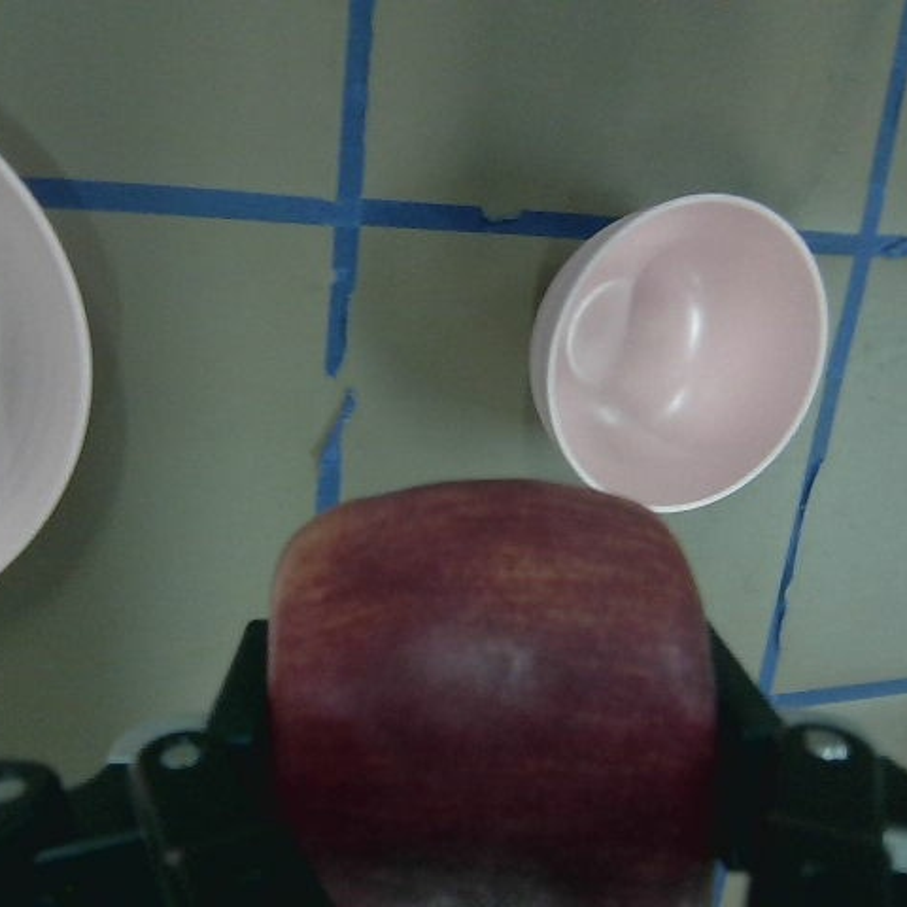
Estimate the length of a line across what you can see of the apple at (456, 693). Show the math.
True size ≈ 6.1 cm
Endpoints: (269, 693), (713, 693)
Size in the image = 713 - 269 = 444 px
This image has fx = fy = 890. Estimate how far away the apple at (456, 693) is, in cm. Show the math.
Distance from the camera = focal length · true size / size in the image = 890 · 6.1 / 444 = 12.2 cm
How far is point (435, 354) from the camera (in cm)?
35.3
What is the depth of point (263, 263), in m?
0.323
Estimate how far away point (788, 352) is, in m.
0.358
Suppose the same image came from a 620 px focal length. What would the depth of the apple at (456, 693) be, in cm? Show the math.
Distance from the camera = focal length · true size / size in the image = 620 · 6.1 / 444 = 8.5 cm
